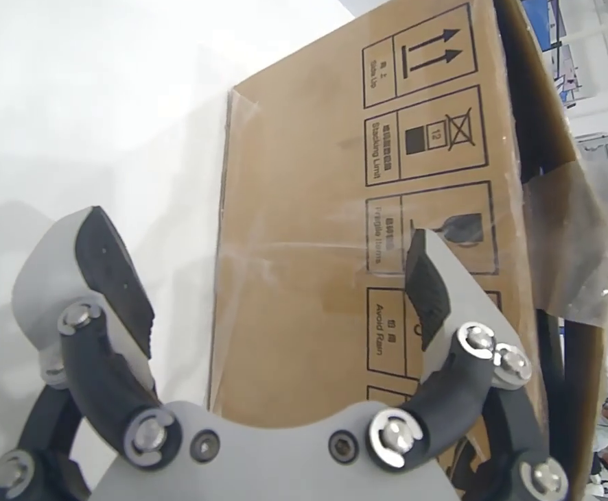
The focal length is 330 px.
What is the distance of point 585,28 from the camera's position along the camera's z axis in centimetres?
562.9

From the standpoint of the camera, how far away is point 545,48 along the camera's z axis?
4.084 meters

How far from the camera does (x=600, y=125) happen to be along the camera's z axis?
581.6 cm

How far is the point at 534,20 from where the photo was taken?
11.303 ft
